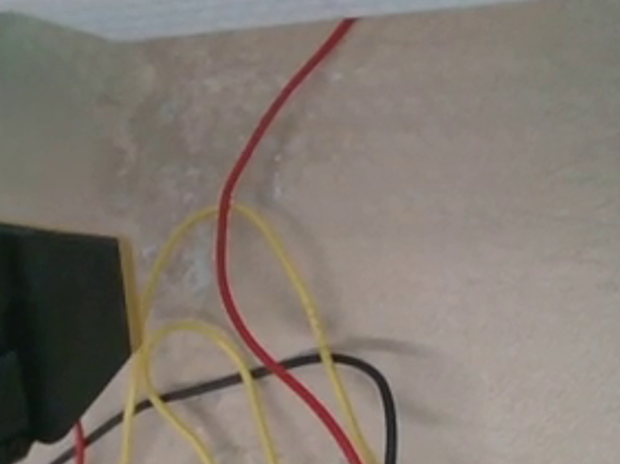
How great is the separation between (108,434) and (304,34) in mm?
167

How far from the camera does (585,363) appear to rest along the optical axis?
25.8 cm

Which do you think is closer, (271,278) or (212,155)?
(271,278)

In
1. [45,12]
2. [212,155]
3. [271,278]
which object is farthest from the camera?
[212,155]

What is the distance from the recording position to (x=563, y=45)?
0.289 metres

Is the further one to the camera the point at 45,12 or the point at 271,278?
the point at 271,278

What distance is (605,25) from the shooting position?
0.286 metres

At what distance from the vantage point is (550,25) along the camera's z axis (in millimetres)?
293

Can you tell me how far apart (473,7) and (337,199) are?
0.081m

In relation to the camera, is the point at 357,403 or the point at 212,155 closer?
the point at 357,403

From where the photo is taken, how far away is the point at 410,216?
0.293 m

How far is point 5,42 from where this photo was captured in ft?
1.305

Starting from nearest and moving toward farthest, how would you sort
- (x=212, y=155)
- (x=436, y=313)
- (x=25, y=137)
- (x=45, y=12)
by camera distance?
(x=45, y=12) → (x=436, y=313) → (x=212, y=155) → (x=25, y=137)

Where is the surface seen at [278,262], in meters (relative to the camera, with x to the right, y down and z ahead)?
(-0.012, 0.011, 0.308)

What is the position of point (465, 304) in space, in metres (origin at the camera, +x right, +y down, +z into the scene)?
(0.048, 0.023, 0.278)

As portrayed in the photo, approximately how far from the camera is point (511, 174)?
0.284 meters

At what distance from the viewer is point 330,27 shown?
327 millimetres

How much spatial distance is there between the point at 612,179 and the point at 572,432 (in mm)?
77

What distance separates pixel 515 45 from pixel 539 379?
0.111 metres

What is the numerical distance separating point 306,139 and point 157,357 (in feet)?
0.318

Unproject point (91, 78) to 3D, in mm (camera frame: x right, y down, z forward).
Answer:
(-95, -66, 370)

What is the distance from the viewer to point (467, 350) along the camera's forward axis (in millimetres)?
273

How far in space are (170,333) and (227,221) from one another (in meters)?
0.047
